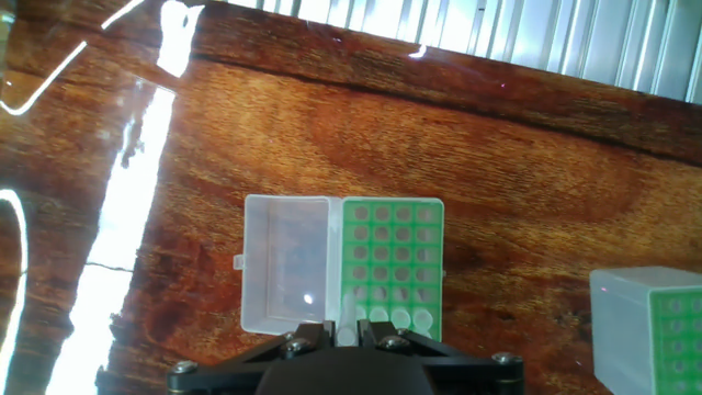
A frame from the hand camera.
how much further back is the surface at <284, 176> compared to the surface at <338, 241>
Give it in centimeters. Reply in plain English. Approximately 13.1 cm.
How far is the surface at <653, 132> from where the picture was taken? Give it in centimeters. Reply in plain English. About 54.0 cm from the camera.
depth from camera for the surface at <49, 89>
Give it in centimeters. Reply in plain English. I'd estimate 55.3 cm.
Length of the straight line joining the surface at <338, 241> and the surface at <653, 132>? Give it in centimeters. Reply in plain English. Roughly 37.5 cm in a straight line.
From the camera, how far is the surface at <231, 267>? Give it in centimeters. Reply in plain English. Somewhere near 55.1 cm.
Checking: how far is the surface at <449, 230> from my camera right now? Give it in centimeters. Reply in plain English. The surface at <449, 230> sits about 54.5 cm away.
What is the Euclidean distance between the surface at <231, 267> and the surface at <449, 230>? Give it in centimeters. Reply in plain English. The distance is about 24.4 cm.
